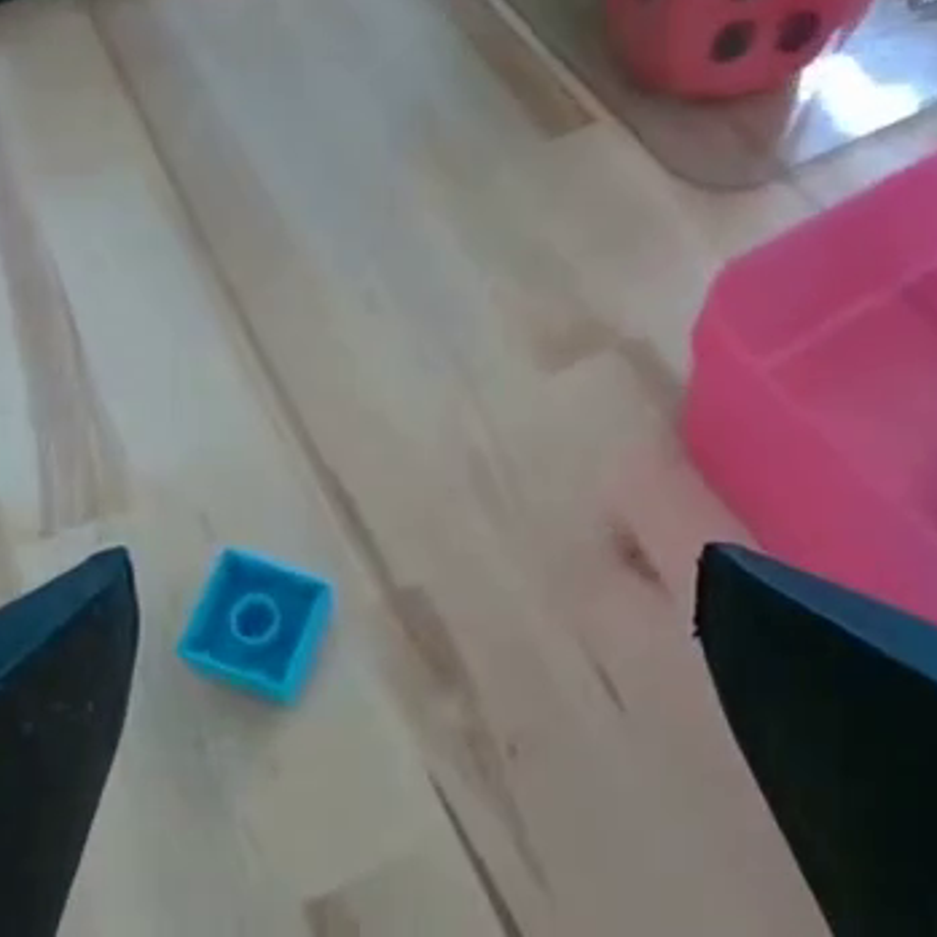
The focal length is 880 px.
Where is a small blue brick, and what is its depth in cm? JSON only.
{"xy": [261, 616], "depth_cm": 23.8}
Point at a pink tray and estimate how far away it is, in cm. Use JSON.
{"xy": [906, 331], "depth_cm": 29.4}
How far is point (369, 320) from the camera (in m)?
0.308
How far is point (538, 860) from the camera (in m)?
0.222
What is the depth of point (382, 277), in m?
0.318
